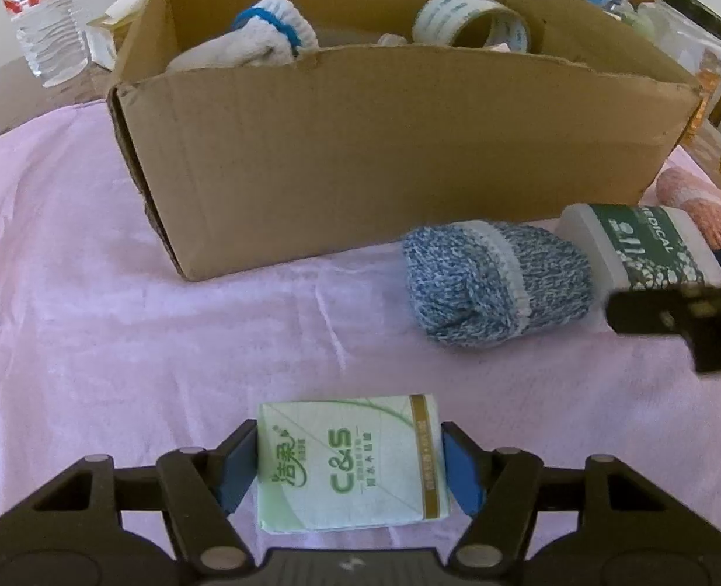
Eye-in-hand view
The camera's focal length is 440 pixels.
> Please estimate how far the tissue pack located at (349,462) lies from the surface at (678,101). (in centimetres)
24.2 centimetres
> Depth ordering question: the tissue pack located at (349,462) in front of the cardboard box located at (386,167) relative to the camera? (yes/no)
yes
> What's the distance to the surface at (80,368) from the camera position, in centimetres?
16.8 centimetres
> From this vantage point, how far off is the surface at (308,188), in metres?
0.170 metres
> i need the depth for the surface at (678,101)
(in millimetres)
172 millimetres
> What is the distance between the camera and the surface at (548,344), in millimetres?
190 millimetres
